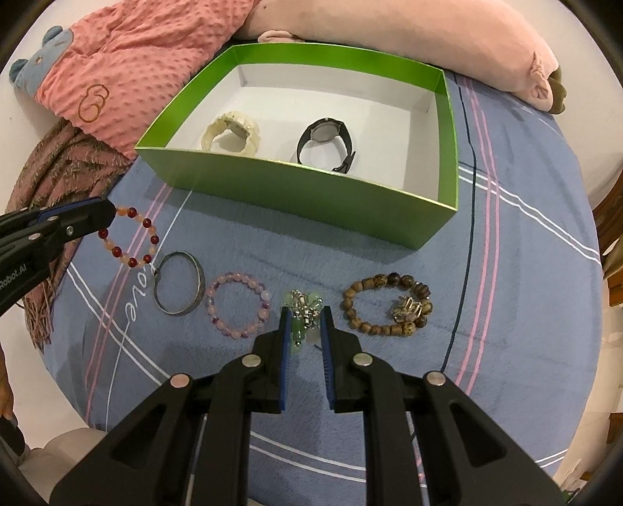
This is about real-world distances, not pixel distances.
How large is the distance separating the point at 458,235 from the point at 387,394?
192mm

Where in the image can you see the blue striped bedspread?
[526,273]

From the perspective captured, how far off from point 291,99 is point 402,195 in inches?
8.98

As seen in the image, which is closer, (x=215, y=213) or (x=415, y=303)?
(x=415, y=303)

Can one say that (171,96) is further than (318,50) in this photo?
Yes

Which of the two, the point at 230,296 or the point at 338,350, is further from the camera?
the point at 230,296

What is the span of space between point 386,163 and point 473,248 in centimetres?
12.3

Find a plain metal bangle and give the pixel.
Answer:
(179, 282)

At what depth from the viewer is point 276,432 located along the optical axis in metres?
0.154

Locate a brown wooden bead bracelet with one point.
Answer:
(386, 308)

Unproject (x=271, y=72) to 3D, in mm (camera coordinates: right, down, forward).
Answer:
(-49, -251, 258)

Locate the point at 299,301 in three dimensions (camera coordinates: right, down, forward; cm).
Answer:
(-0.5, 2.7, 13.5)

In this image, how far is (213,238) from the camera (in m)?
0.212

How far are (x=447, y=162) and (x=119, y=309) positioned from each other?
13.42 inches

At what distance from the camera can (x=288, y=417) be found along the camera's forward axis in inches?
6.25

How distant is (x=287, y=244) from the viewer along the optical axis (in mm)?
205

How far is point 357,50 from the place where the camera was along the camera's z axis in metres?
0.199

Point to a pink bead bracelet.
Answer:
(238, 310)

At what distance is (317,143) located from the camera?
0.238 metres

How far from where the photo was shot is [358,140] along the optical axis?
236mm

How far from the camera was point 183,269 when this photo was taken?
20.4 cm
